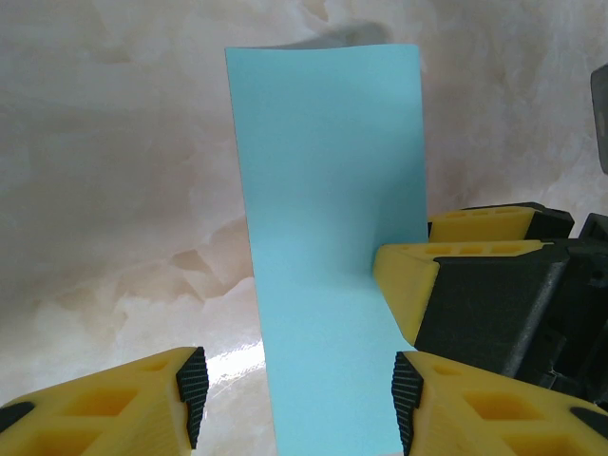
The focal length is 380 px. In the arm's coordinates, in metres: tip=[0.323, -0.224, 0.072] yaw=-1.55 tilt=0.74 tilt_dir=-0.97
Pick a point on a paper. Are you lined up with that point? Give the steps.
Paper: at (328, 119)
Going straight down, the gripper lands at: (206, 312)
Gap right in the picture ≈ 0.052 m
Gap up in the picture ≈ 0.077 m
Picture right, in the arm's axes = (cos(yaw), sin(yaw)) = (cos(-1.55), sin(-1.55)) = (0.021, -1.000)
Picture up, in the arm's axes = (-sin(yaw), cos(yaw)) = (1.000, 0.021)
Move = gap right * picture right + gap up * picture up = 0.052 * (0.021, -1.000) + 0.077 * (1.000, 0.021) = (0.078, -0.050) m
New position = tip + move = (0.323, -0.224) + (0.078, -0.050) = (0.401, -0.274) m
Distance to move = sqrt(0.078^2 + (-0.050)^2) = 0.093 m
Lined up (within 0.02 m)? 0.093 >= 0.02, so no
